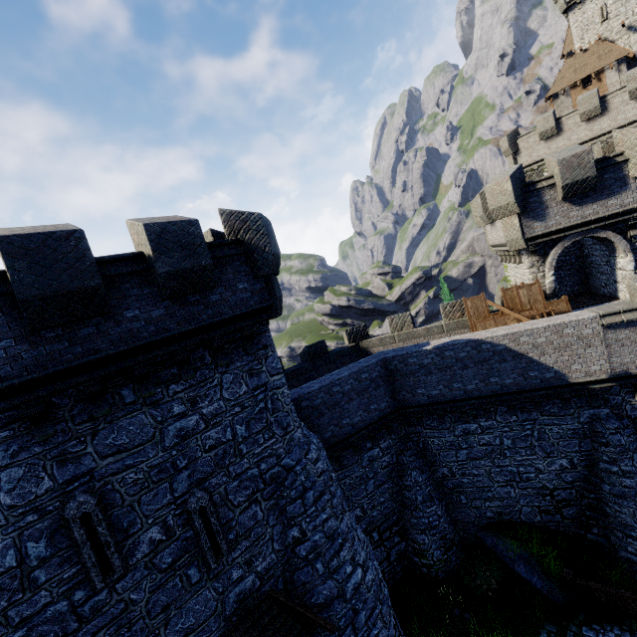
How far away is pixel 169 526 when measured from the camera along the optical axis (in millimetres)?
7902

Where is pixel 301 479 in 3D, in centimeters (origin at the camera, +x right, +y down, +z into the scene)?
(-55, 511, 1012)

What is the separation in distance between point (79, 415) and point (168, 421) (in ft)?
6.23

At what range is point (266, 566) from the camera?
9391 mm

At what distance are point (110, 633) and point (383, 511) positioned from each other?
11428 millimetres

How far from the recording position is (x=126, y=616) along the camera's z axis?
7.16 m

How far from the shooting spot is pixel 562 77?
116 feet

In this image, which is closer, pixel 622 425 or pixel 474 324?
pixel 622 425

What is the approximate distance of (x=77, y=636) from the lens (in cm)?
660

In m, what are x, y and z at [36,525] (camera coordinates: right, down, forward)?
(-5.67, 4.15, 6.39)

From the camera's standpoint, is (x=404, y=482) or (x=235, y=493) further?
(x=404, y=482)

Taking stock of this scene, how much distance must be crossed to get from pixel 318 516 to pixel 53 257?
32.9ft

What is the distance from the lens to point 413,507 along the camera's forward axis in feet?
49.5

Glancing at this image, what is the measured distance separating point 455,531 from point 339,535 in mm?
8177

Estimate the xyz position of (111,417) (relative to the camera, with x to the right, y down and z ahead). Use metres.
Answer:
(-4.79, 2.30, 7.39)

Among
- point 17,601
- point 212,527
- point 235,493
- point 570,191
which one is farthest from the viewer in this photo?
point 570,191

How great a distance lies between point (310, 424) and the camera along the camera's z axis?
1314cm

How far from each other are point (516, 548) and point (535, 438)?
4.98 meters

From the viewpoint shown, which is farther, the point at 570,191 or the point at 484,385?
the point at 570,191

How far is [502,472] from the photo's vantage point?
48.3 feet

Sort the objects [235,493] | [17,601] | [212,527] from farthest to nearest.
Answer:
[235,493] > [212,527] > [17,601]

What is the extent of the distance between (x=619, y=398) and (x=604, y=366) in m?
1.79

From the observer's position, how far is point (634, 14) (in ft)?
103
